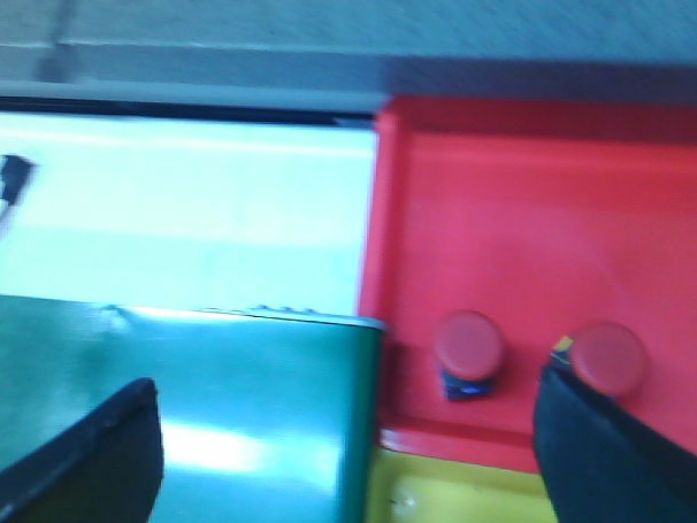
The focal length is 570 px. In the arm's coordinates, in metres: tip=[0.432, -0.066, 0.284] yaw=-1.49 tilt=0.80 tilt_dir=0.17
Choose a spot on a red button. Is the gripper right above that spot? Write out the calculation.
Red button: pixel (469, 344)
Where the gripper would land: (397, 492)
Offset right in the picture ≈ 0.045 m
Offset up in the picture ≈ 0.067 m
Picture right, in the arm's axes = (cos(yaw), sin(yaw)) = (cos(-1.49), sin(-1.49)) = (0.081, -0.997)
Picture up, in the arm's axes = (-sin(yaw), cos(yaw)) = (0.997, 0.081)
Move = offset right × picture right + offset up × picture up = 0.045 × (0.081, -0.997) + 0.067 × (0.997, 0.081) = (0.070, -0.039) m
Target = tip + move = (0.432, -0.066) + (0.070, -0.039) = (0.502, -0.105) m
Distance to move = √(0.070² + (-0.039)²) = 0.080 m
Lined up (within 0.02 m)? 0.080 ≥ 0.02, so no
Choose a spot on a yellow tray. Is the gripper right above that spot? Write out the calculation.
Yellow tray: pixel (431, 505)
Where the gripper would land: (397, 492)
Offset right in the picture ≈ 0.020 m
Offset up in the picture ≈ -0.008 m
Picture right, in the arm's axes = (cos(yaw), sin(yaw)) = (cos(-1.49), sin(-1.49)) = (0.081, -0.997)
Picture up, in the arm's axes = (-sin(yaw), cos(yaw)) = (0.997, 0.081)
Move = offset right × picture right + offset up × picture up = 0.020 × (0.081, -0.997) + (-0.008) × (0.997, 0.081) = (-0.006, -0.021) m
Target = tip + move = (0.432, -0.066) + (-0.006, -0.021) = (0.426, -0.087) m
Distance to move = √((-0.006)² + (-0.021)²) = 0.022 m
Lined up (within 0.02 m)? 0.022 ≥ 0.02, so no
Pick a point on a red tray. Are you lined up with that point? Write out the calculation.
Red tray: pixel (546, 217)
Where the gripper would land: (397, 492)
Offset right in the picture ≈ 0.115 m
Offset up in the picture ≈ 0.175 m
Picture right, in the arm's axes = (cos(yaw), sin(yaw)) = (cos(-1.49), sin(-1.49)) = (0.081, -0.997)
Picture up, in the arm's axes = (-sin(yaw), cos(yaw)) = (0.997, 0.081)
Move = offset right × picture right + offset up × picture up = 0.115 × (0.081, -0.997) + 0.175 × (0.997, 0.081) = (0.184, -0.100) m
Target = tip + move = (0.432, -0.066) + (0.184, -0.100) = (0.616, -0.166) m
Distance to move = √(0.184² + (-0.100)²) = 0.209 m
Lined up (within 0.02 m)? 0.209 ≥ 0.02, so no
